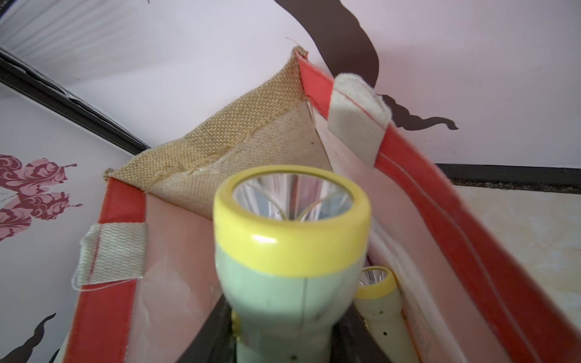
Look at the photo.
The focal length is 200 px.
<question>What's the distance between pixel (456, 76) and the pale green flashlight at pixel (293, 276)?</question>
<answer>about 27.1 centimetres</answer>
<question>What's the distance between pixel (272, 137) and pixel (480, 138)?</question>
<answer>about 28.2 centimetres</answer>
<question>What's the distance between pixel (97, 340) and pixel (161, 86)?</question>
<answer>about 33.3 centimetres</answer>
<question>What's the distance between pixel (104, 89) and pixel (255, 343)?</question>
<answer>about 52.4 centimetres</answer>
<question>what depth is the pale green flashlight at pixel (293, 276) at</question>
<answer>about 5.0 centimetres</answer>
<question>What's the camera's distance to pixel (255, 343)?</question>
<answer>about 6.1 centimetres</answer>
